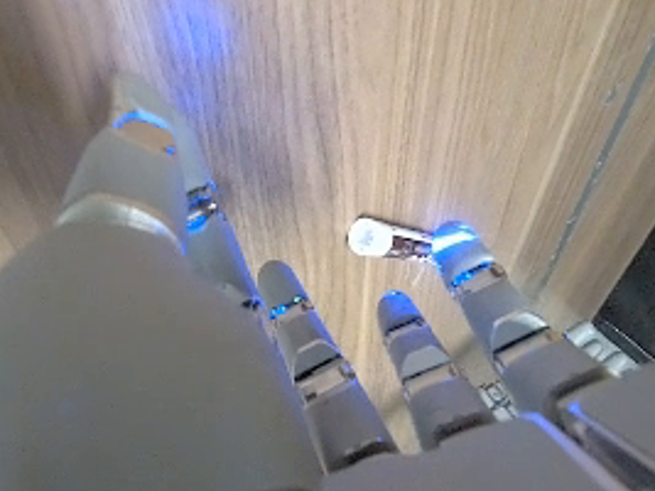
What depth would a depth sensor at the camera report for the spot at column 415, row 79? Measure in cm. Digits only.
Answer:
27.0
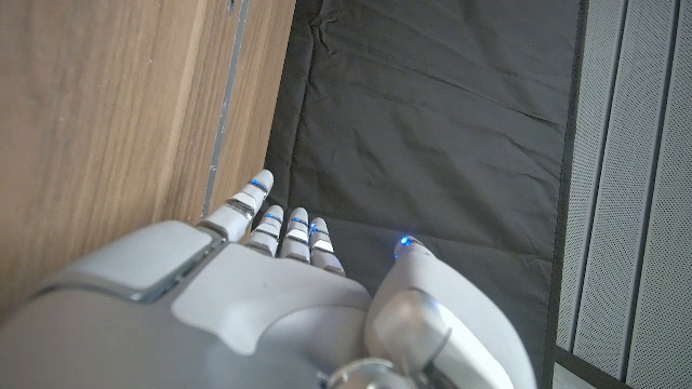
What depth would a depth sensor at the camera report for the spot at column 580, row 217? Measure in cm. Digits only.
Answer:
122.4
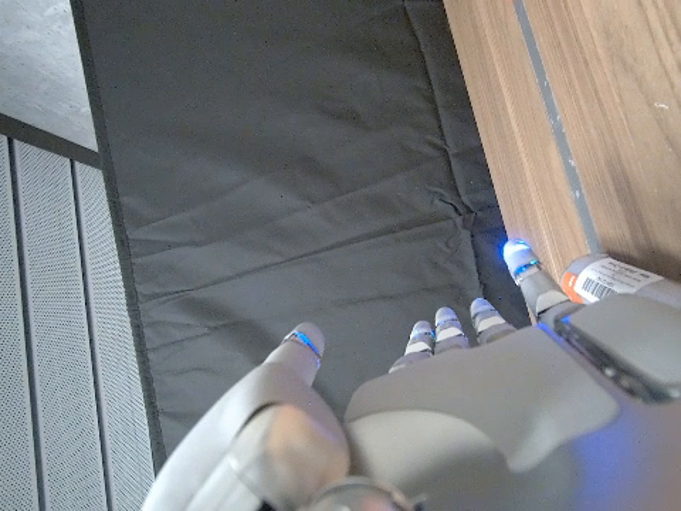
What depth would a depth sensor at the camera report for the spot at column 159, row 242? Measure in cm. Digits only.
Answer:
77.5
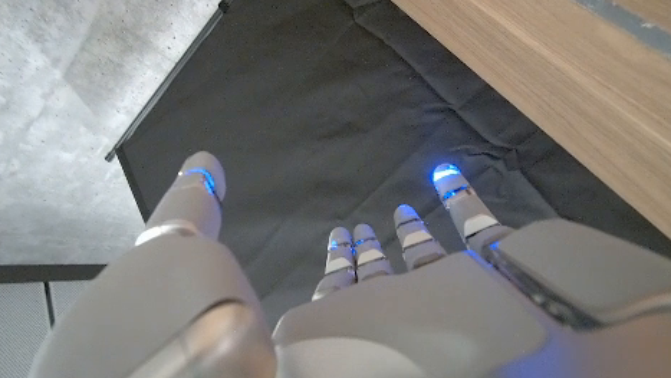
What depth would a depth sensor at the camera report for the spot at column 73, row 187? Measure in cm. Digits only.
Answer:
109.7
